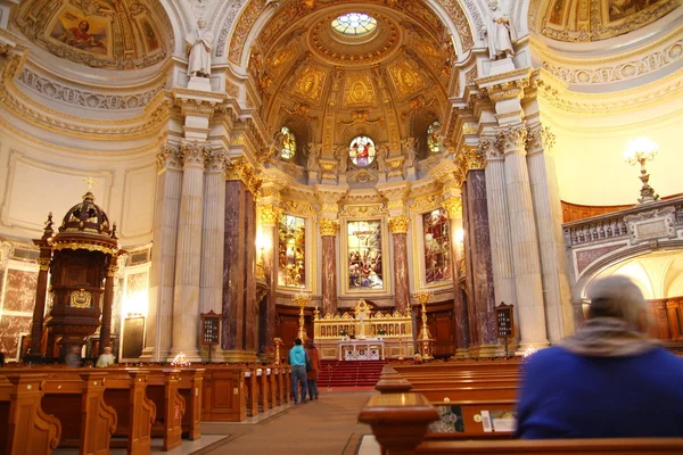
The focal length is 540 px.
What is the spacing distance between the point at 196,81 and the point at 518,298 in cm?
1167

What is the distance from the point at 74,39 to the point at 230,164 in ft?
24.2

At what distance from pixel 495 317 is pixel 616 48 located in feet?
32.0

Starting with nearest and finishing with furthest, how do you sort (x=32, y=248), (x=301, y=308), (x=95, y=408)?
(x=95, y=408)
(x=32, y=248)
(x=301, y=308)

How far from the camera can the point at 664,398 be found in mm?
1759

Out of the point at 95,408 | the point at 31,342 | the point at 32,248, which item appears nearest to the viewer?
the point at 95,408

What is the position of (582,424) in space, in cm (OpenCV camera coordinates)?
(79, 65, 177)

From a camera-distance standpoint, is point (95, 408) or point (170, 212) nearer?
point (95, 408)

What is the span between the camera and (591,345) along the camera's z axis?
1.89m

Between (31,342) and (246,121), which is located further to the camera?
(246,121)

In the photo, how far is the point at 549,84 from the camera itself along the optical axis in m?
16.3

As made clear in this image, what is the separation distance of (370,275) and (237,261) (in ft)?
33.8

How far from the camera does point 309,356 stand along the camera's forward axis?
13.2m

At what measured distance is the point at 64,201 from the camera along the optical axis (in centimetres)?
1747

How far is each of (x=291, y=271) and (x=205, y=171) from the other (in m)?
9.24

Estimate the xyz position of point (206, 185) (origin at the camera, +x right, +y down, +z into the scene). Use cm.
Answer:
(-420, -130, 1669)

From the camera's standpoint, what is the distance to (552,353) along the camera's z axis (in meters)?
1.94

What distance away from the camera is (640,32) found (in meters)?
17.0

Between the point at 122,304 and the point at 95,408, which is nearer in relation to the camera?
the point at 95,408

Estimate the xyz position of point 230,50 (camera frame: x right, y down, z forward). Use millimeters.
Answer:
(-3813, -6080, 18391)

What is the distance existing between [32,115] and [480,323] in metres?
15.3

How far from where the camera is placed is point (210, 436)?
24.5 ft

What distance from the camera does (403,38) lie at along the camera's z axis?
24266mm
